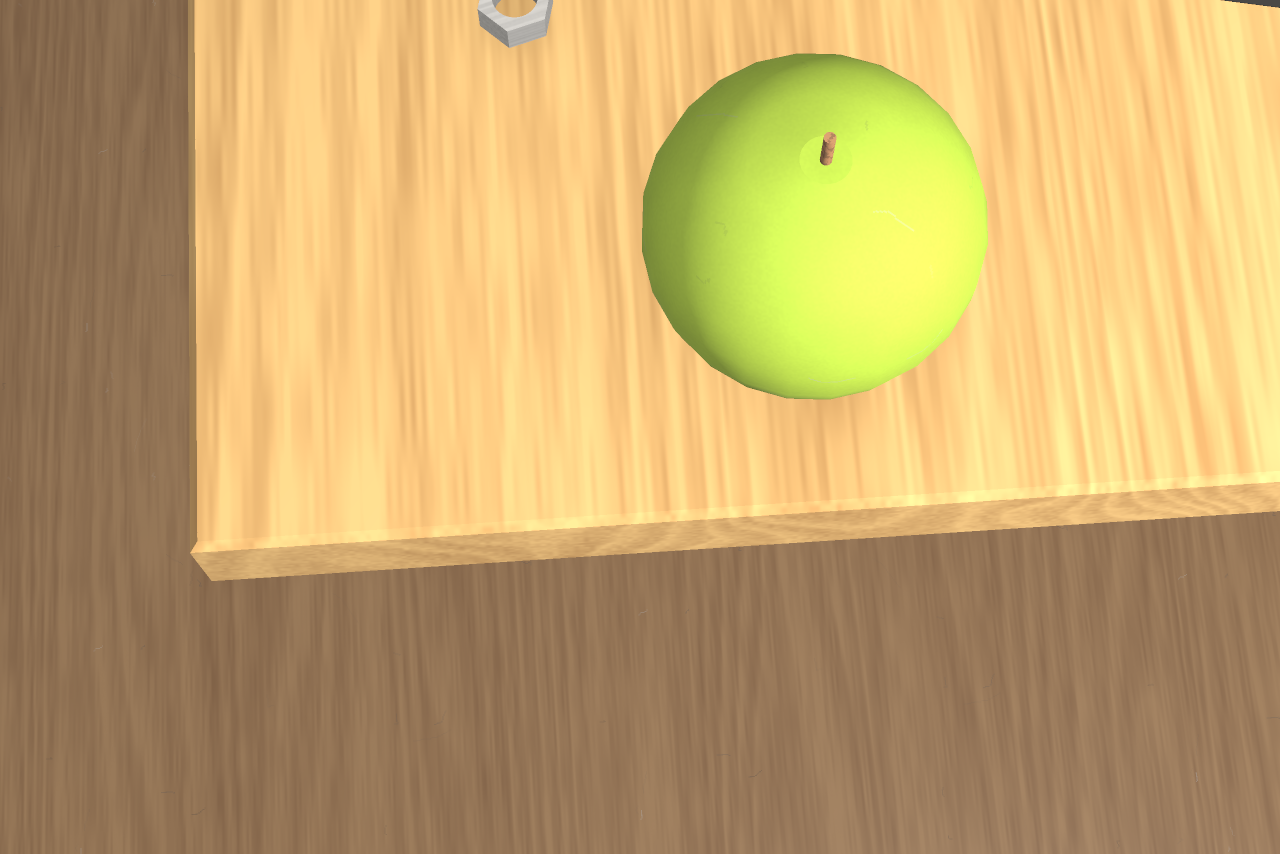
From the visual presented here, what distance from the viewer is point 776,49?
1.705ft

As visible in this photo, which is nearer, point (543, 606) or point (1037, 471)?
point (1037, 471)

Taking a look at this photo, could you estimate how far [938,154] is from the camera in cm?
44.4

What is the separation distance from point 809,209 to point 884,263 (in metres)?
0.018

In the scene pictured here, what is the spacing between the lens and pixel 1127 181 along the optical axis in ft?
1.670

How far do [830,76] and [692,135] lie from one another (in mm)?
31

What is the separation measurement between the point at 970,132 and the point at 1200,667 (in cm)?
82.8

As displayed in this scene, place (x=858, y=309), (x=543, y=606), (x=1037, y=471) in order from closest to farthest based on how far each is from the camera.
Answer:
(x=858, y=309), (x=1037, y=471), (x=543, y=606)

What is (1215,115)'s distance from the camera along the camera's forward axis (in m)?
0.514

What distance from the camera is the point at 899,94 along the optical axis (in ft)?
1.470

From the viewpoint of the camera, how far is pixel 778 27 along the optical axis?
521 millimetres

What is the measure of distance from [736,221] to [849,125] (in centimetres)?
3.0

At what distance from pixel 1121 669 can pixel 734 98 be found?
2.921 ft

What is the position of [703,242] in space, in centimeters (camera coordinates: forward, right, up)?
(44.2, 1.3, 3.7)

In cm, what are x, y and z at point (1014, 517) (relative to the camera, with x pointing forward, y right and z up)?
(50.2, 8.6, -2.1)

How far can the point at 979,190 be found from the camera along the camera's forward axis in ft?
1.492

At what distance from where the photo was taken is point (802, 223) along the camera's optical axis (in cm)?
43.4

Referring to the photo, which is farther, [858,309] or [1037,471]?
[1037,471]

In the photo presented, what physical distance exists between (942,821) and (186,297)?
55.3cm

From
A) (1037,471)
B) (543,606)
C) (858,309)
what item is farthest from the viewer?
(543,606)

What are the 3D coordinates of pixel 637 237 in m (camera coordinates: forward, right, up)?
(0.505, -0.001, 0.044)

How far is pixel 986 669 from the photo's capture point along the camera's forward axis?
127.4 centimetres
